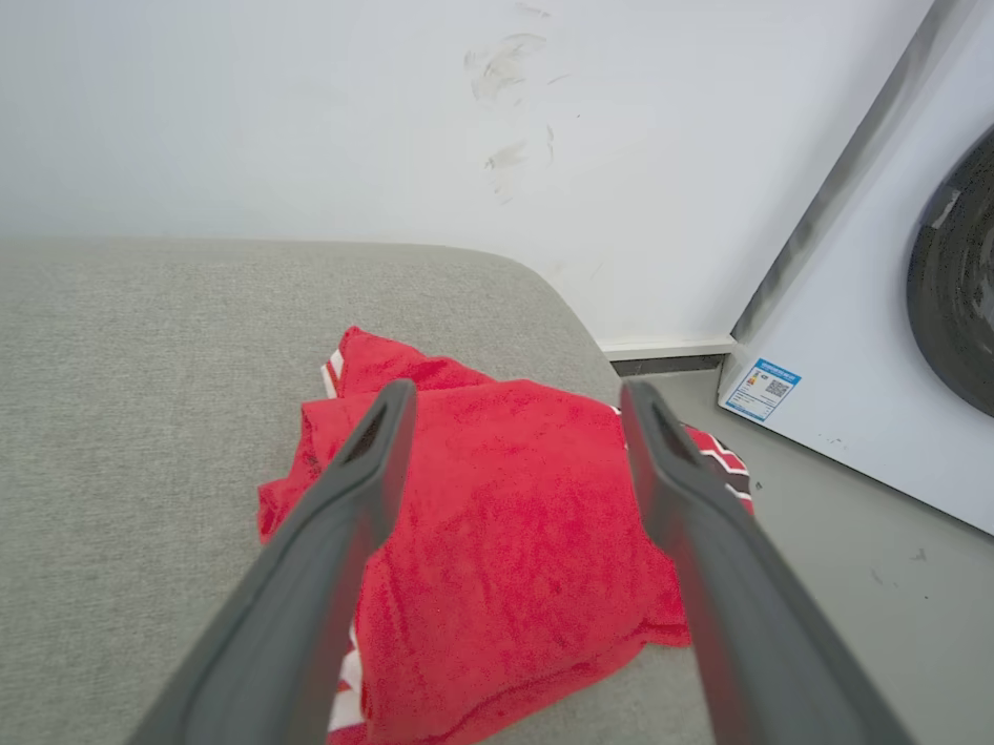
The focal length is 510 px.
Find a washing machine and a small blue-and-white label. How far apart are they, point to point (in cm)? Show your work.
Washing machine: pixel (892, 457), depth: about 78.1 cm
Small blue-and-white label: pixel (763, 388), depth: about 82.4 cm
Difference in the image plane: about 21.5 cm
Depth difference = 82.4 - 78.1 = 4.3 cm
Distance = sqrt(difference in the image plane^2 + depth difference^2) = sqrt(21.5^2 + 4.3^2) = 21.9 cm
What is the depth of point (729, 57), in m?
0.586
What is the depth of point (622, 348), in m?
0.857
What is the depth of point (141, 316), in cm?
28.3
